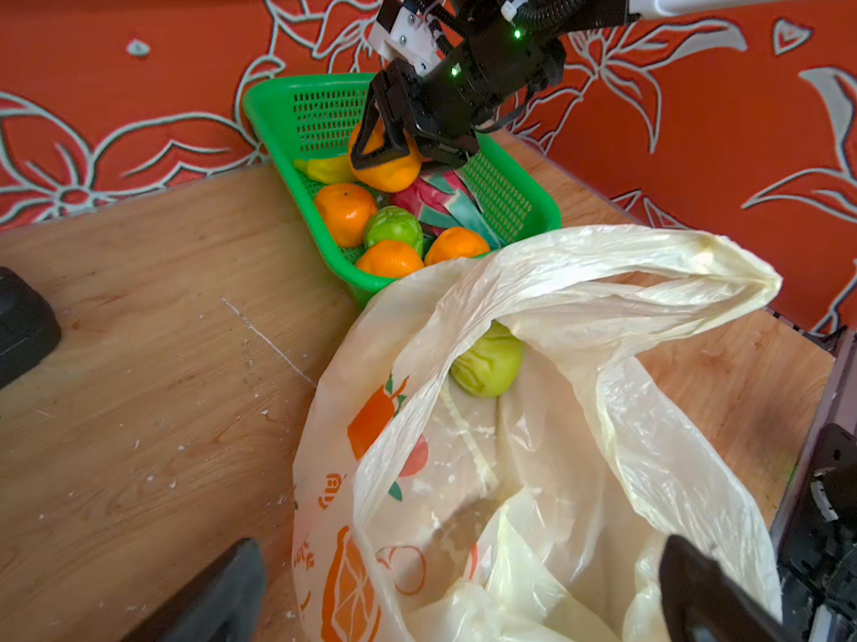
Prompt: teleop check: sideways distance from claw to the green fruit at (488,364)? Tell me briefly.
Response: It's 3.0 centimeters right.

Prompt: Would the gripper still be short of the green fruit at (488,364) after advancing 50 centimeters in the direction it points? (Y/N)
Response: N.

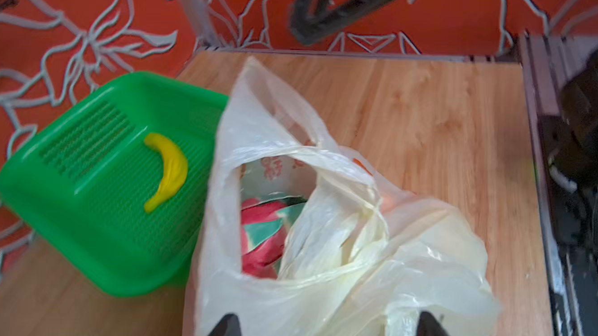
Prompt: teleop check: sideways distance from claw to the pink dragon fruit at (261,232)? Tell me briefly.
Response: It's 5.7 centimeters left.

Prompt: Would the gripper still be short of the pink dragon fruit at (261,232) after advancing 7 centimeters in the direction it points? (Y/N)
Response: Y.

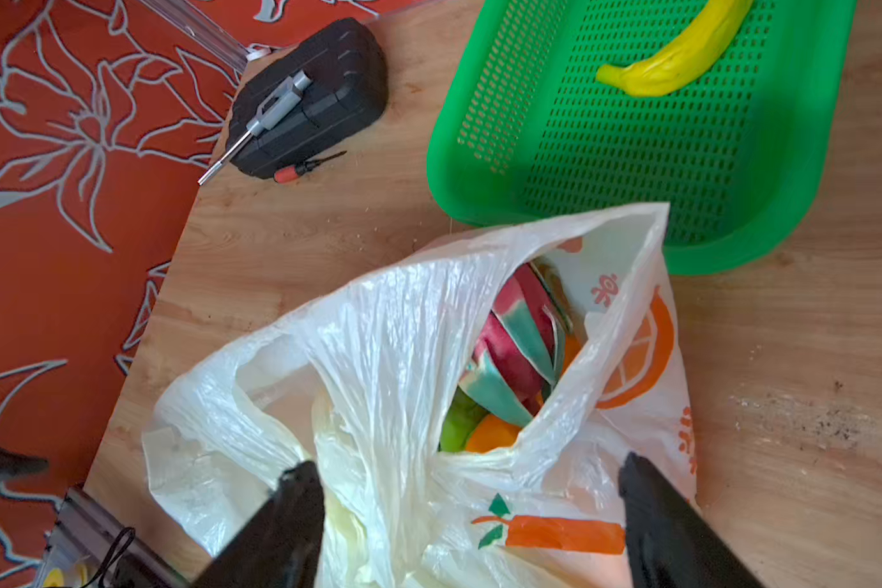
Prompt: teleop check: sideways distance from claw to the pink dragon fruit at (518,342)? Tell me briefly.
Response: It's 2.9 centimeters right.

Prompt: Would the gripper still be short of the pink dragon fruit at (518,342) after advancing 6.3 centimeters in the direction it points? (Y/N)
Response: Y.

